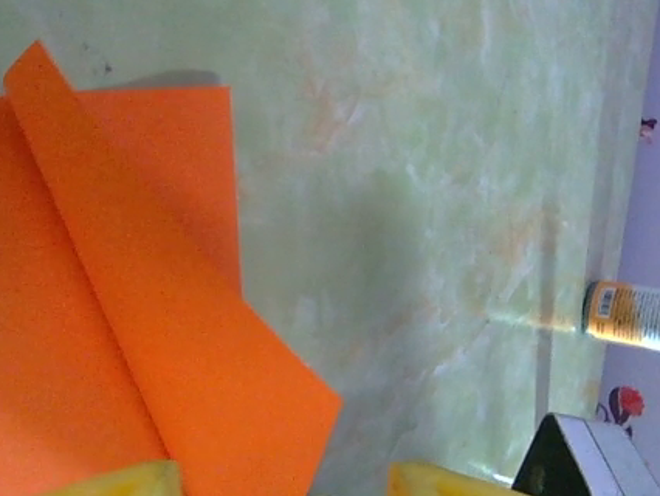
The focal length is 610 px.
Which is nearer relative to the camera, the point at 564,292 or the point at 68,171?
the point at 68,171

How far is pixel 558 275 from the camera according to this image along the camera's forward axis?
47.1cm

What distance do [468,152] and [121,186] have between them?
0.220 meters

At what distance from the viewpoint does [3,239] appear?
0.127 metres

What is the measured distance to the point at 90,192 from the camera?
0.132m

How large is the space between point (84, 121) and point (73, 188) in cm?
1.5

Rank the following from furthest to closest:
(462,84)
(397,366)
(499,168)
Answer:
(499,168)
(462,84)
(397,366)

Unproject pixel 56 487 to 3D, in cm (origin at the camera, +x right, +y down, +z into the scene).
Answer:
(-6.8, 6.0, 14.4)

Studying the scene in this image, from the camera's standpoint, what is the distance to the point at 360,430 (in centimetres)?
26.2

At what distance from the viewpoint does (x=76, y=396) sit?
5.72 inches

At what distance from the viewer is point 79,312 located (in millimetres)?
144

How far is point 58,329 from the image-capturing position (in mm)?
140

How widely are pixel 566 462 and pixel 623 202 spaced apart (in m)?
0.507

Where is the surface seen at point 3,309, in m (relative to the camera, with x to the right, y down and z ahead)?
(-0.073, 0.014, 0.129)

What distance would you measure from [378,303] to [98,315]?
0.139 m

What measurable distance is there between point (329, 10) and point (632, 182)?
1.890ft

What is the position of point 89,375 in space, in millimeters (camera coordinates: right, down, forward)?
(-61, 32, 147)

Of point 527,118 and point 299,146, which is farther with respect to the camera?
point 527,118

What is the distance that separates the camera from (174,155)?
0.164m

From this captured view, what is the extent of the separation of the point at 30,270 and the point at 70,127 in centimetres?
3.4

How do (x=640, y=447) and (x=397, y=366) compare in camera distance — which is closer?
(x=397, y=366)

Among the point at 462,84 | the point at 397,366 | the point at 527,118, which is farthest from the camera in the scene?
the point at 527,118

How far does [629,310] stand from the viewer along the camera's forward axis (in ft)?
1.711
